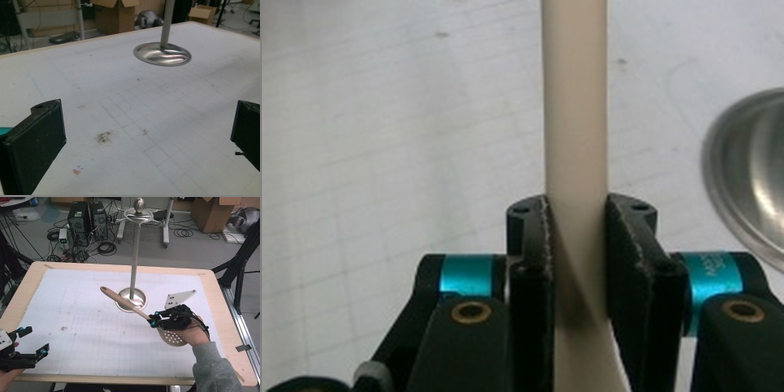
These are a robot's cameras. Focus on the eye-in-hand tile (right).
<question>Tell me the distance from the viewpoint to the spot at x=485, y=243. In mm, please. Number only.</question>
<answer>259</answer>
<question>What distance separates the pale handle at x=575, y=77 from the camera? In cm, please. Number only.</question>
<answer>9.7</answer>
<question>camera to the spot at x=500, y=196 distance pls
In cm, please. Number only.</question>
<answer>27.8</answer>
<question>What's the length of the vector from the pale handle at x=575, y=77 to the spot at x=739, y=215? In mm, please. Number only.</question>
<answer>197</answer>
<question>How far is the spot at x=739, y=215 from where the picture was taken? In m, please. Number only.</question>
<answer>0.258</answer>
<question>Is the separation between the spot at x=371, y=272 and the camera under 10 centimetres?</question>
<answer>No.</answer>
